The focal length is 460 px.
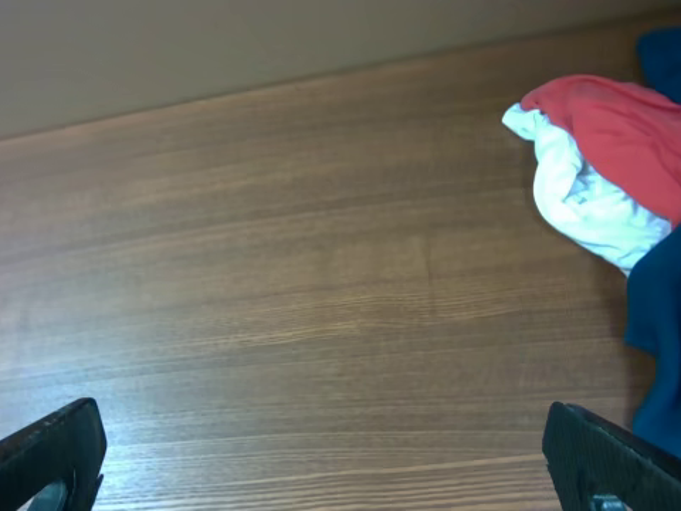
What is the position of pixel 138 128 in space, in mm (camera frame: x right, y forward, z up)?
(-285, 643, 179)

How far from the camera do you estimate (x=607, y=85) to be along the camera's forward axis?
507mm

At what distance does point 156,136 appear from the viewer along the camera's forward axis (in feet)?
2.06

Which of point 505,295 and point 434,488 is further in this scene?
point 505,295

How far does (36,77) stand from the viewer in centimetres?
59.9

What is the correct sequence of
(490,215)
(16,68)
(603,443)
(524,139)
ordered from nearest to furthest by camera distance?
(603,443), (490,215), (524,139), (16,68)

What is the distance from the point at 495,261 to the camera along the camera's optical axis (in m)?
0.45

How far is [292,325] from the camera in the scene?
44.9 centimetres

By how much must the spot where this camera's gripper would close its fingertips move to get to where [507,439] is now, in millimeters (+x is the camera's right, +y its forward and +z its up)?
(135, 274, -113)

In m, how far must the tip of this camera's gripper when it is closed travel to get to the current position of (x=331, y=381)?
0.33

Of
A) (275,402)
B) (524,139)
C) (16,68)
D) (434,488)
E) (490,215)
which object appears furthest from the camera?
(16,68)

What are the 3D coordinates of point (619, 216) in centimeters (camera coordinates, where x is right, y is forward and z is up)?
(26.6, 44.0, 3.7)

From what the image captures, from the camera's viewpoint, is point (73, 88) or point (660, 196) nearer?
point (660, 196)

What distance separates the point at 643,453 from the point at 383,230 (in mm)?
427

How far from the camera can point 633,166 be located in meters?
0.44

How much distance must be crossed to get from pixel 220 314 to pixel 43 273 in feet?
0.78

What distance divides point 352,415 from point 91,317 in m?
0.30

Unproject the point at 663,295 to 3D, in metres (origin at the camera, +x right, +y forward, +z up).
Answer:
(0.270, 0.386, -0.034)

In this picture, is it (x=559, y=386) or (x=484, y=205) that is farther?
(x=484, y=205)

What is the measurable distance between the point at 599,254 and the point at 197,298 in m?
0.40

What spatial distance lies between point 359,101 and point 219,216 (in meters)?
0.24

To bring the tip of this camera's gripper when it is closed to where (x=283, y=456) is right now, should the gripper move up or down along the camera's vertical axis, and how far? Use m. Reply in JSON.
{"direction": "down", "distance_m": 0.135}

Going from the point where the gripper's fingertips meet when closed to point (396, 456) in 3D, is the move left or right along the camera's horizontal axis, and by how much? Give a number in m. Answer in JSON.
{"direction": "right", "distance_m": 0.047}

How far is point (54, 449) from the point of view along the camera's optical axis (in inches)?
3.03

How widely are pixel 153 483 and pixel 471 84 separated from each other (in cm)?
56.5

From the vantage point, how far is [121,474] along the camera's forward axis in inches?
15.63

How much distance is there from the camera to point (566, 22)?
0.61m
